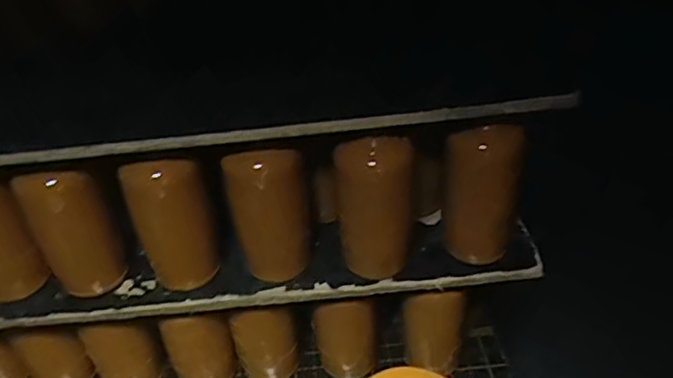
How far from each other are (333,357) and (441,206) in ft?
0.83

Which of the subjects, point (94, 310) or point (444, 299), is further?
point (444, 299)

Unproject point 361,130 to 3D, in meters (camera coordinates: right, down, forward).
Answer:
(0.024, -0.056, 0.555)

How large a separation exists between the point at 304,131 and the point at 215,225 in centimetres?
16.7

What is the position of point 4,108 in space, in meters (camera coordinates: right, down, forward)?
(-0.449, -0.109, 0.796)

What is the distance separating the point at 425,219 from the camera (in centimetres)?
71.7

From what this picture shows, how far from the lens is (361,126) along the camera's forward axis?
0.55 metres

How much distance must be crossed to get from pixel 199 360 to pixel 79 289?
0.18m

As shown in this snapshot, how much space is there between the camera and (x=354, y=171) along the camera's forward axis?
588mm

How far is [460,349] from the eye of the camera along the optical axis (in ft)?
2.57

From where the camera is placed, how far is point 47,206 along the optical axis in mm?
595

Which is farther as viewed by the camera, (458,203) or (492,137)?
(458,203)

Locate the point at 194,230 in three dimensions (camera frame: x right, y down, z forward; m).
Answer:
(-0.152, 0.045, 0.632)

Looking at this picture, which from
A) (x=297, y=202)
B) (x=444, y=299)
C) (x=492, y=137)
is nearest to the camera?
(x=492, y=137)

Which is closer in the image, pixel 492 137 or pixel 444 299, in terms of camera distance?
pixel 492 137

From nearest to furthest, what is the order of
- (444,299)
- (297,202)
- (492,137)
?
(492,137)
(297,202)
(444,299)

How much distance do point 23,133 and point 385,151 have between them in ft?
1.77

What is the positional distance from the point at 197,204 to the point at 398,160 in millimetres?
214

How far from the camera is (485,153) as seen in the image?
597 mm

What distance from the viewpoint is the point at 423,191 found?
0.67 metres

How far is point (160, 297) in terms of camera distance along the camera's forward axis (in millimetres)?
650

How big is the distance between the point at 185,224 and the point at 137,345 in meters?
0.23

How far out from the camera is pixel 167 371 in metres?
0.79
